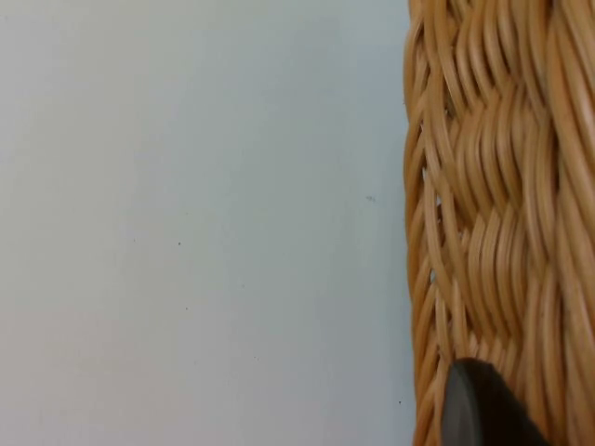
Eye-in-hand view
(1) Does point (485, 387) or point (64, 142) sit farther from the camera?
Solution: point (64, 142)
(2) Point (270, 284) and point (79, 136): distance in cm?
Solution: 11.7
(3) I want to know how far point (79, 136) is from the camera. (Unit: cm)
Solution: 26.2
